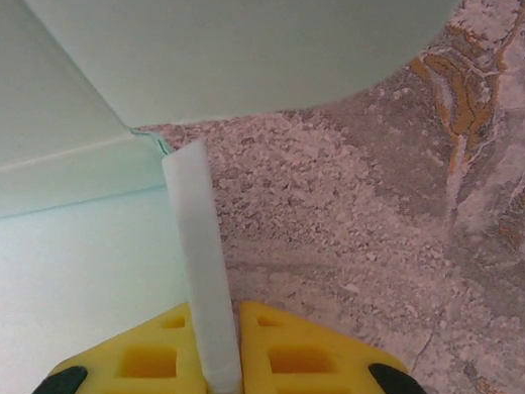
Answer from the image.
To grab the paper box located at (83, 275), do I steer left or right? Left for the paper box located at (83, 275).
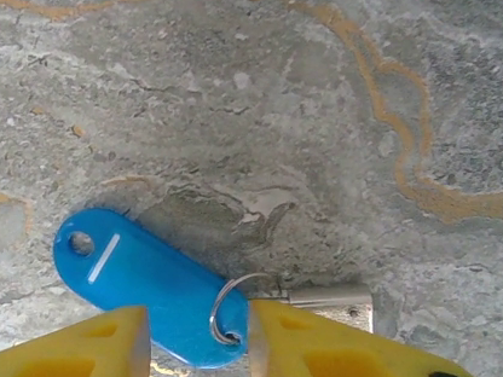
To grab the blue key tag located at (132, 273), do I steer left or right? Left for the blue key tag located at (132, 273).
